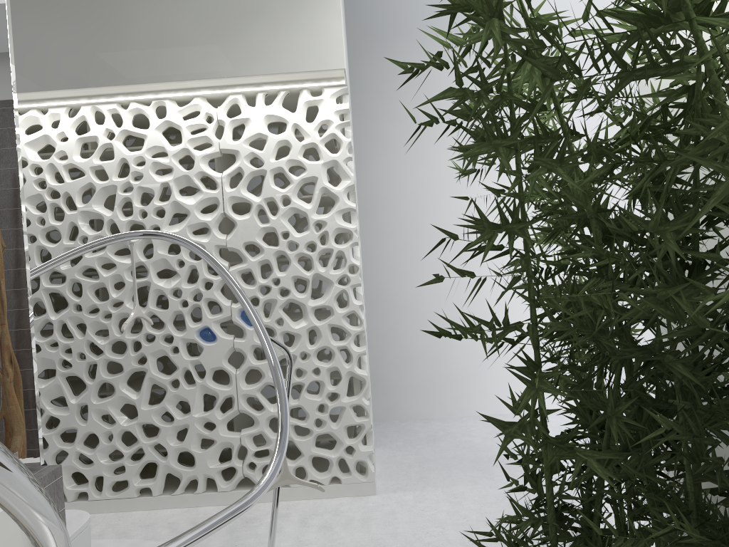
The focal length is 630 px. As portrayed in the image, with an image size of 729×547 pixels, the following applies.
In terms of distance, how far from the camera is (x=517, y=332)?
7.04 m

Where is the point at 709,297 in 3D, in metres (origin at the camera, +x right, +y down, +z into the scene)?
(0.87, 0.06, 1.59)

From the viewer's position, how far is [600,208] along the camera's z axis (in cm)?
220

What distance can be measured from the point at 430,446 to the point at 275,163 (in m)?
3.04

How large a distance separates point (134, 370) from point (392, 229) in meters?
3.27

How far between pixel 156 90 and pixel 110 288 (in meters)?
1.54

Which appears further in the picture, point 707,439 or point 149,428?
point 149,428

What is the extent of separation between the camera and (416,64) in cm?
174

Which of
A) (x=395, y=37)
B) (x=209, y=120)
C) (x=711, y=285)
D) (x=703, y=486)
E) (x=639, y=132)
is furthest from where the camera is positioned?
(x=395, y=37)

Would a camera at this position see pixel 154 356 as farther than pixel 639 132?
Yes

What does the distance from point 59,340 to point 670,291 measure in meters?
4.47

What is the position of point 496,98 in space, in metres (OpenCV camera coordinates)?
(0.36, -0.48, 1.74)

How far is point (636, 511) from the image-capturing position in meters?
1.80

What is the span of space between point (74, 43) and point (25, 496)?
4247 mm

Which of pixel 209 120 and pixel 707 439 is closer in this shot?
pixel 707 439

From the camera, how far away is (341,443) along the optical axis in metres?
4.81

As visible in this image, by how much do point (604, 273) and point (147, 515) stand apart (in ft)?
13.1

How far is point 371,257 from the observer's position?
7048mm

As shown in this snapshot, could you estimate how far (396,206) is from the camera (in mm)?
7041

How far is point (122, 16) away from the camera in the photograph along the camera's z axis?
4382 mm

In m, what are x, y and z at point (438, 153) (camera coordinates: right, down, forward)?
(0.83, -1.34, 7.03)

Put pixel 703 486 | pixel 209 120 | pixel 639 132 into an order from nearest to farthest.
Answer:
pixel 639 132 → pixel 703 486 → pixel 209 120

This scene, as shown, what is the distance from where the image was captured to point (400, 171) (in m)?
7.03
